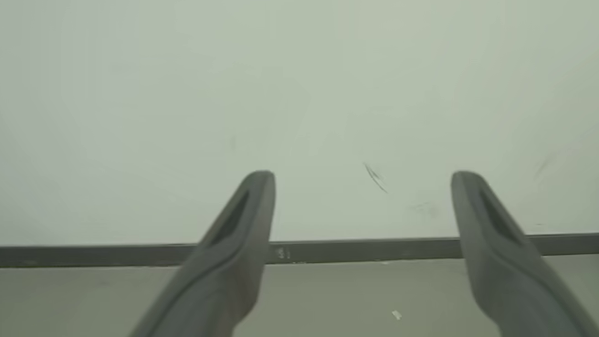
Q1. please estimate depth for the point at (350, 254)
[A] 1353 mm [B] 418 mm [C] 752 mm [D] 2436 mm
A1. [C]

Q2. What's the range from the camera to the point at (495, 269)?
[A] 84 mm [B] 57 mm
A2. [A]

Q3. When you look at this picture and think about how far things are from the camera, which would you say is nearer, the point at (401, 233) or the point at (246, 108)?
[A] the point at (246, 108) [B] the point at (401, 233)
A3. [A]

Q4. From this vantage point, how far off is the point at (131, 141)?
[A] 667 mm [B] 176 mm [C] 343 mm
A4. [A]

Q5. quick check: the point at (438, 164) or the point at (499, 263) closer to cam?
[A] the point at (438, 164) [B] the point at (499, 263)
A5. [B]

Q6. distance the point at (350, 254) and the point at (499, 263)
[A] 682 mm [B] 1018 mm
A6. [A]

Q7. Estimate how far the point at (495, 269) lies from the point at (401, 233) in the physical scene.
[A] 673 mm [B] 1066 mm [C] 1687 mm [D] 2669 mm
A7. [A]

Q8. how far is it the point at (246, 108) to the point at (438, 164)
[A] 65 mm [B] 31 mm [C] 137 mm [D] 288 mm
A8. [D]

